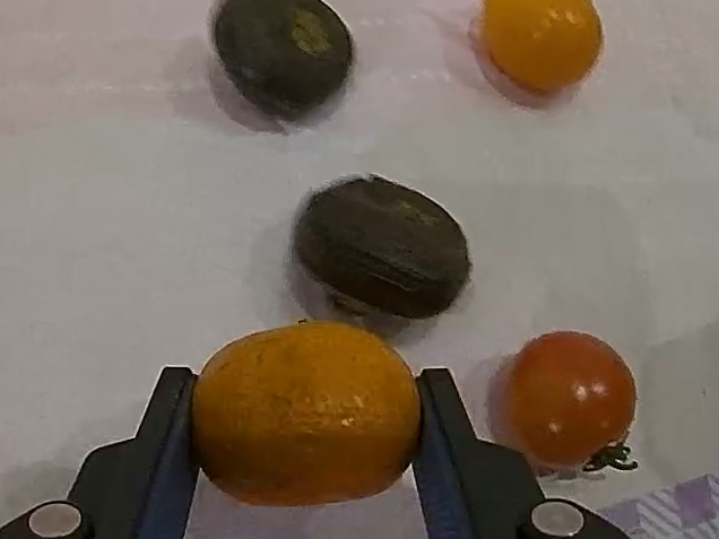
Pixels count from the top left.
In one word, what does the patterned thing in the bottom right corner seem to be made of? Fabric
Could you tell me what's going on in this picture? A two-fingered gripper is holding an orange, oval fruit over a pale surface. Around it are two dark, oval items, a red tomato with a bit of green stem, and a smaller-looking yellow-orange round fruit near the top. A bit of purple and white patterned material shows at the lower right.
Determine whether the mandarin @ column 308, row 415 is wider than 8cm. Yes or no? no
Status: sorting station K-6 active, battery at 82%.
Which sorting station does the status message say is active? Station K-6
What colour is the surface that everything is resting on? The surface is a whitish, pale grey colour.
